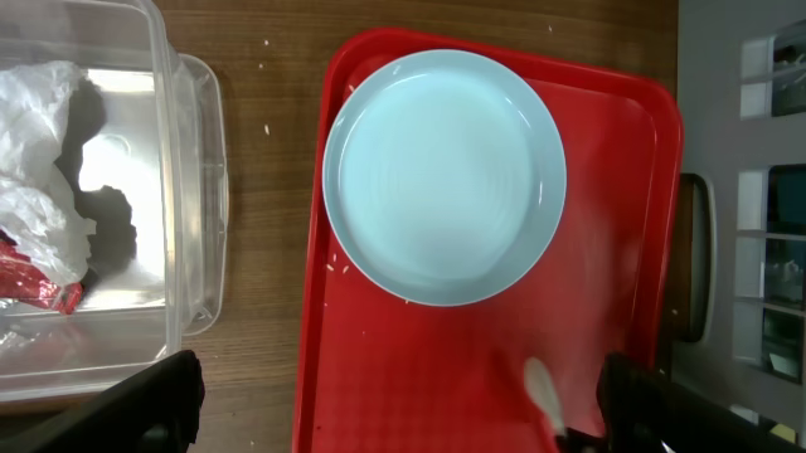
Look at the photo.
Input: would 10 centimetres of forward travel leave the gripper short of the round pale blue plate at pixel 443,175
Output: yep
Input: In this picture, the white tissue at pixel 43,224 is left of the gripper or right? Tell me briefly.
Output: It's left for the white tissue at pixel 43,224.
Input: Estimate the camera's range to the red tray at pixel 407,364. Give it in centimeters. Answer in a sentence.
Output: The camera is 32.3 centimetres from the red tray at pixel 407,364.
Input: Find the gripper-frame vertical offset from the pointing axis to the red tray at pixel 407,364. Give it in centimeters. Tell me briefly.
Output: Shift 16.7 centimetres down.
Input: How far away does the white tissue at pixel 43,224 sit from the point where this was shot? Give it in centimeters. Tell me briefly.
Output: Somewhere near 22.4 centimetres.
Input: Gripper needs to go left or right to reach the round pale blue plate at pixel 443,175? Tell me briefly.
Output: That's right.
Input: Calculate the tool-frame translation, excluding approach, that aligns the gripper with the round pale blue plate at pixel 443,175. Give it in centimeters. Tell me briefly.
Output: Go 3.1 centimetres right and 3.0 centimetres down.
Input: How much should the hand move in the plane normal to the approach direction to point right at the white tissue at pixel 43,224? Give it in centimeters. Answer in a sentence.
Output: It's 19.9 centimetres left and 2.5 centimetres down in the gripper's frame.
